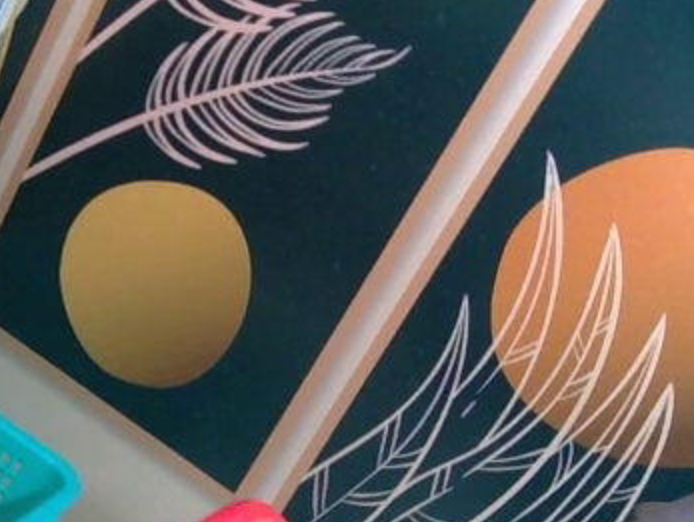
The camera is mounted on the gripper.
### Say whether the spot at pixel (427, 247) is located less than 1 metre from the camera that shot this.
Yes.

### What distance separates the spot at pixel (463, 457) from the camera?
Approximately 0.613 metres.

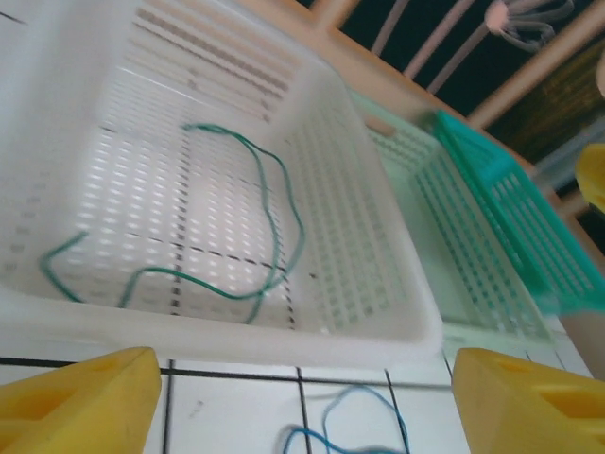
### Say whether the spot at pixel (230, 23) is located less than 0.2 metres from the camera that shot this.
No.

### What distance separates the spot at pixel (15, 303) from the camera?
Approximately 0.115 metres.

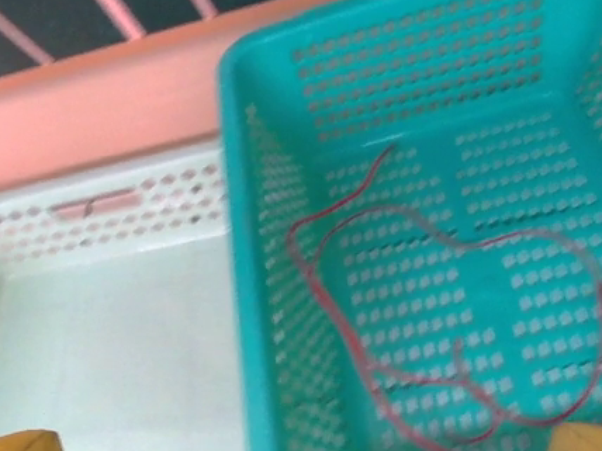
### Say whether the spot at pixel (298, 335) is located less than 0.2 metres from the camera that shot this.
No.

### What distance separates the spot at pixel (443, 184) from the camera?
Approximately 0.393 metres.

